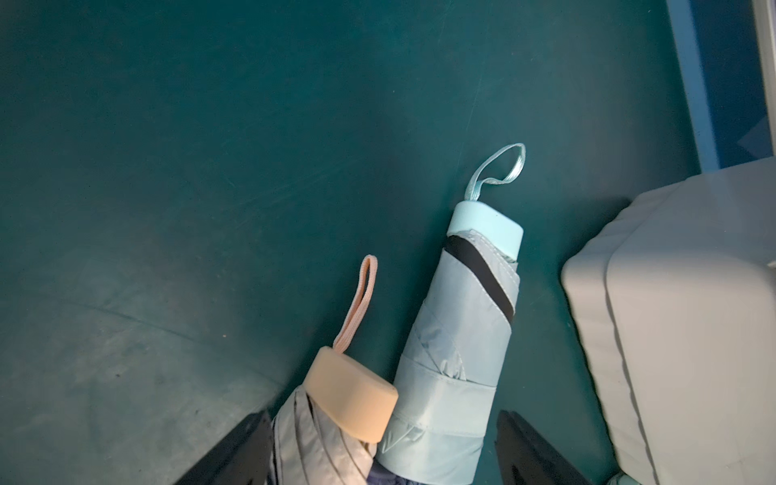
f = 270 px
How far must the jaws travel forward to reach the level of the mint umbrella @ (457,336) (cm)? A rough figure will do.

5 cm

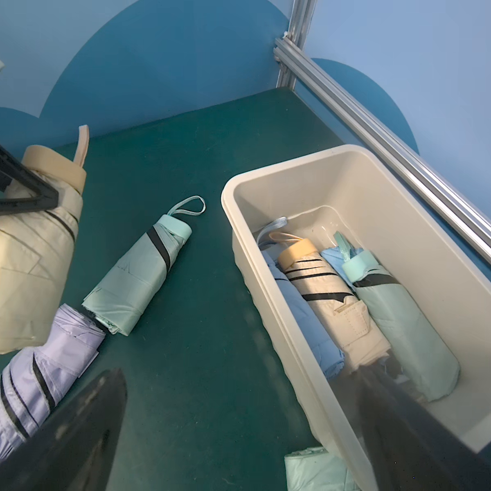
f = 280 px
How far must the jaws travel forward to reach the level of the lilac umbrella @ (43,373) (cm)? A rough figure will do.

14 cm

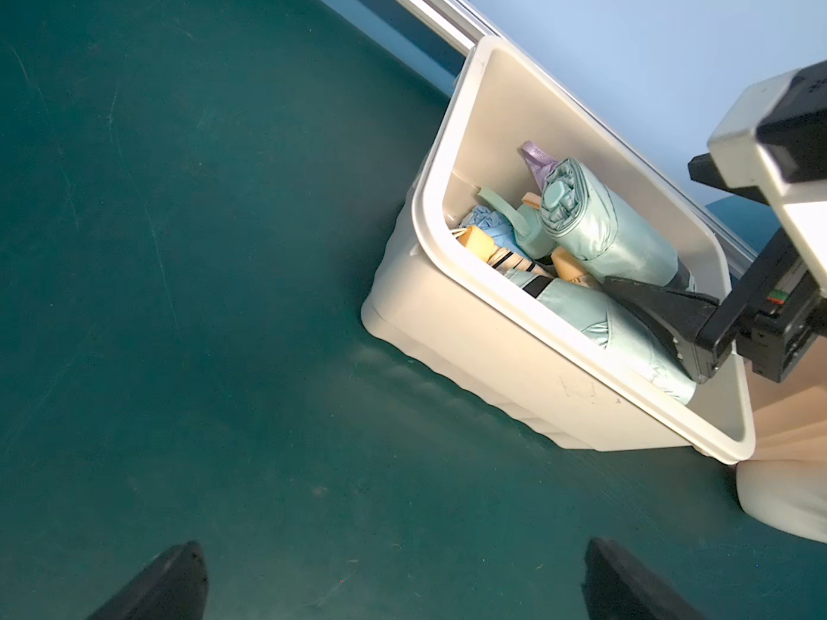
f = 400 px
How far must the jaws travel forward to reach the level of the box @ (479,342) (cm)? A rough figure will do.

16 cm

